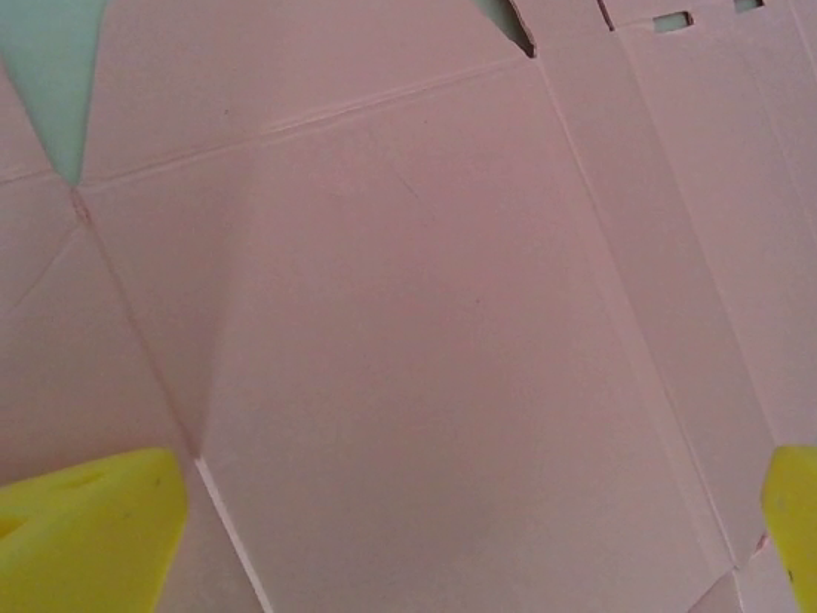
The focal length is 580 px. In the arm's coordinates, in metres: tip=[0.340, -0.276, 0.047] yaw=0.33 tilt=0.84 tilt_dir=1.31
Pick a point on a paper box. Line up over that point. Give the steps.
Paper box: pixel (479, 316)
Spot straight below the gripper: (395, 460)
Gap right in the image: about 0.020 m
Gap up in the image: about 0.029 m
Image right, in the arm's axes = (cos(yaw), sin(yaw)) = (cos(0.33), sin(0.33)) = (0.946, 0.324)
Image up, in the arm's axes = (-sin(yaw), cos(yaw)) = (-0.324, 0.946)
Move = gap right * image right + gap up * image up = 0.020 * (0.946, 0.324) + 0.029 * (-0.324, 0.946) = (0.010, 0.034) m
Goal = tip + move = (0.340, -0.276) + (0.010, 0.034) = (0.350, -0.242) m
Distance to move = sqrt(0.010^2 + 0.034^2) = 0.035 m
Lined up to begin with (within 0.02 m)? 0.035 >= 0.02, so no
